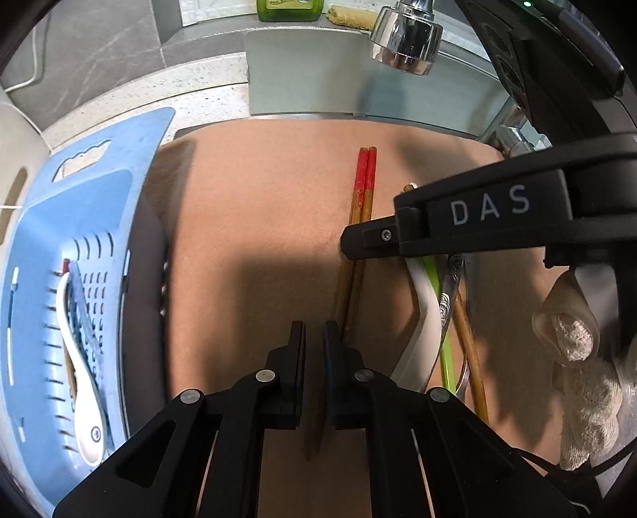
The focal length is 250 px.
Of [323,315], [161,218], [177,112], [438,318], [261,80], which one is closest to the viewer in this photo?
[438,318]

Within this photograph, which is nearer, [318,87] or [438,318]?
[438,318]

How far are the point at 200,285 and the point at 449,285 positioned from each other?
0.154 meters

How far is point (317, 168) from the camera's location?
174mm

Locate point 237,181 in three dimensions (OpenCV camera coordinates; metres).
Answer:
(-0.057, -0.061, 0.167)

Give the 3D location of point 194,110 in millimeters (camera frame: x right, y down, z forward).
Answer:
(-150, -190, 233)

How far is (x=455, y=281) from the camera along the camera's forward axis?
13.6 centimetres

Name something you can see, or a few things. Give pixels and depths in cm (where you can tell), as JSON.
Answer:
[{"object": "sink", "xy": [318, 80], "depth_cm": 20.3}, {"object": "green bottle", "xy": [288, 10]}, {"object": "white spoon", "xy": [85, 391]}, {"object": "blue basket", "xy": [80, 247]}, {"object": "brown board", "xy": [259, 207], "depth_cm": 16.0}]

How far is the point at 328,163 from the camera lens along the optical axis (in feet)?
0.580

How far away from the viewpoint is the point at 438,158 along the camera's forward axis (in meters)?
0.192

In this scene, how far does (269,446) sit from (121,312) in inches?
4.12

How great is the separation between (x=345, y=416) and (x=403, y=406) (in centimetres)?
1.8

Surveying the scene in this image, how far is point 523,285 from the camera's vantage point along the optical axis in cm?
15.6

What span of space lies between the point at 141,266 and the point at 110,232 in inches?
3.62

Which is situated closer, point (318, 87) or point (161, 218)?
point (161, 218)

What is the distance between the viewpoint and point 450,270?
0.450ft

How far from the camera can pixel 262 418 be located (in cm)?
6.4

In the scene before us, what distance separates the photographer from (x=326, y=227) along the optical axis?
157 millimetres
